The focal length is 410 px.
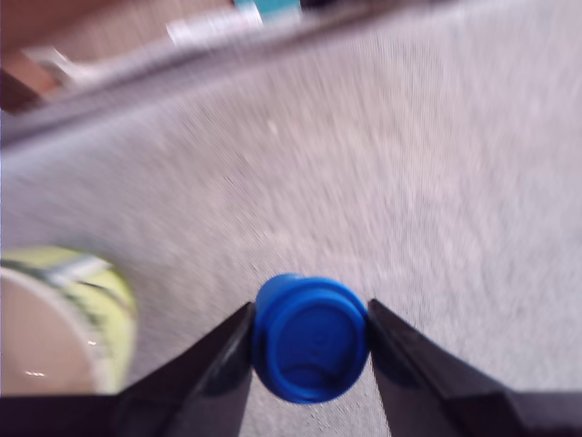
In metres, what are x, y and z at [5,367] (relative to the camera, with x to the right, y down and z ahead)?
(-0.129, 0.067, 0.183)

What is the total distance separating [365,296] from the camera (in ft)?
0.738

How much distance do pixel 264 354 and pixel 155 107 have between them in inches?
5.40

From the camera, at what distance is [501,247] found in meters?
0.234

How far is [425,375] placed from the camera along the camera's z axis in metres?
0.084

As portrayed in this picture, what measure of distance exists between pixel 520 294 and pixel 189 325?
187mm

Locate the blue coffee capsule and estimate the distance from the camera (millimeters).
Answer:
(309, 339), 111 millimeters

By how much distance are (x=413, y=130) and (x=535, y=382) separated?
16.9cm

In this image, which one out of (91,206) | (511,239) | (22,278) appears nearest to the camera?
(22,278)

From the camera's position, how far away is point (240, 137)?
8.02 inches

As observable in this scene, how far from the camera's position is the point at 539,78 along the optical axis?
0.225 meters

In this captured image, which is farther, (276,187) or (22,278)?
(276,187)

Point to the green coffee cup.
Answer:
[58,320]

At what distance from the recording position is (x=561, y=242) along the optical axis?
0.240 m

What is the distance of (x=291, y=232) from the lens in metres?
0.214

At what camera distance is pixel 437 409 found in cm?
7.7

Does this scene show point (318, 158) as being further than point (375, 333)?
Yes

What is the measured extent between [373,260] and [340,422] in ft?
0.306

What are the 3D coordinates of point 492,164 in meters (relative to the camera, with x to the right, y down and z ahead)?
(0.109, -0.029, 0.227)
